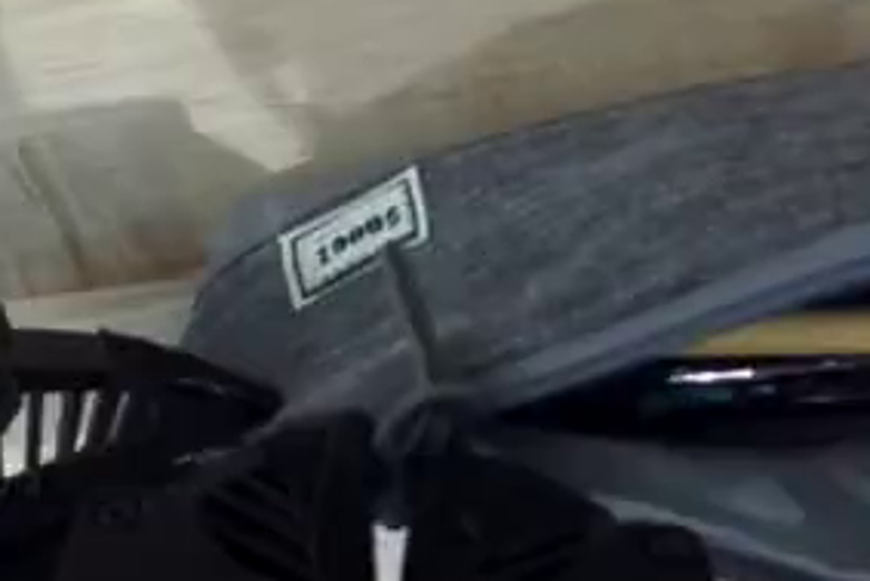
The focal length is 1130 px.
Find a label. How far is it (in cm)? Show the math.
Position in the image: (333, 247)
Edge pixels: (286, 273), (421, 200)
Span in pixels = √((421 - 286)² + (273 - 200)²) = 153 px
True span ≈ 3.5 cm
Depth = focal length × true span / span in pixels = 1130 × 3.5 / 153 = 25.8 cm
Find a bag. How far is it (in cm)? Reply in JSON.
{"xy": [428, 293], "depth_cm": 22.8}
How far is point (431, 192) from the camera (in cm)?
24.0
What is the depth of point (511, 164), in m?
0.232
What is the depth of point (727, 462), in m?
0.230
